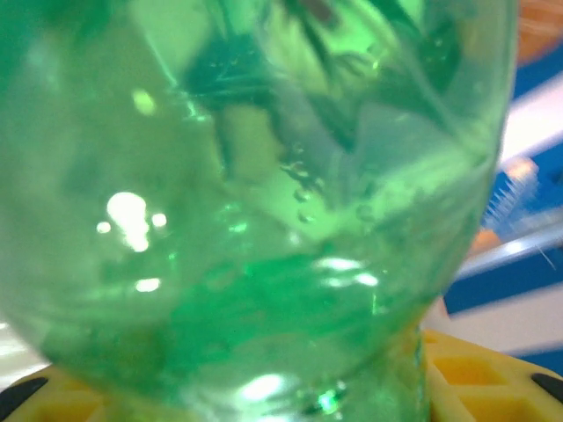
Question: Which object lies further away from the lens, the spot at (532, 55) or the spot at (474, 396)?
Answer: The spot at (532, 55)

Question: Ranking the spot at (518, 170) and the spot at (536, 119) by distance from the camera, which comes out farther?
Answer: The spot at (518, 170)

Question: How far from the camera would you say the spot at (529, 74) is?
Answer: 51.0 cm

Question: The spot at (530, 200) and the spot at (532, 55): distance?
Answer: 36.5 cm

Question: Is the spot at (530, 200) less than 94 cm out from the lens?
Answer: Yes

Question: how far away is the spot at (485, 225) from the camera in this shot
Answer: 80.5 cm

